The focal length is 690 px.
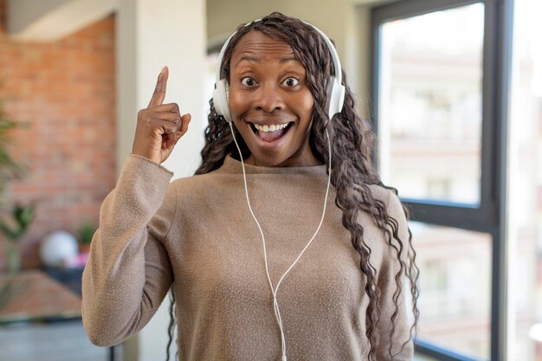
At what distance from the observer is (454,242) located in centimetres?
531

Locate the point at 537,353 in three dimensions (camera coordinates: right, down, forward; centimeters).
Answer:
(125, 82, 324)

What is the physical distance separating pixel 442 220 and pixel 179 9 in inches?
57.5

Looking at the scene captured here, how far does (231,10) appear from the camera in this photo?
159 inches

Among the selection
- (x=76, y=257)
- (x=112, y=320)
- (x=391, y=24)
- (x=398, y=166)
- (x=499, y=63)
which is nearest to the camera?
(x=112, y=320)

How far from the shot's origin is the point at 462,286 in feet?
16.4

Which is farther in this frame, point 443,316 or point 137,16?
point 443,316

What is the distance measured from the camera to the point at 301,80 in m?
1.23

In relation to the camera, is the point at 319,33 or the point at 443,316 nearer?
the point at 319,33

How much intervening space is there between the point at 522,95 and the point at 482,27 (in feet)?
1.67

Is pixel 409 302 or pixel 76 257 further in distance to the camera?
pixel 76 257

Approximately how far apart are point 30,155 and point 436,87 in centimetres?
309

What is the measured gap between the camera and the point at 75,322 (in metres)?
2.69

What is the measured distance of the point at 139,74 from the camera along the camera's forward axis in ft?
9.25

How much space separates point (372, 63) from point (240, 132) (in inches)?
85.8

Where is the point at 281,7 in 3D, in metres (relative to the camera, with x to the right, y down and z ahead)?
(0.06, -0.90, 3.58)

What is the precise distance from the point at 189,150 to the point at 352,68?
3.03 ft

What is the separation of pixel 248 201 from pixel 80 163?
4.46 meters

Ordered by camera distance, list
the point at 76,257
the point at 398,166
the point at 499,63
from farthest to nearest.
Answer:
the point at 76,257 > the point at 398,166 > the point at 499,63

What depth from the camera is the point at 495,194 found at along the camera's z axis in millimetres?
2773

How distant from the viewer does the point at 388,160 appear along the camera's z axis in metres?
3.57

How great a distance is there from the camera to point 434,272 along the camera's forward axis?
17.0ft

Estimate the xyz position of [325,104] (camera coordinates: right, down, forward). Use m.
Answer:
(0.10, -0.14, 1.27)
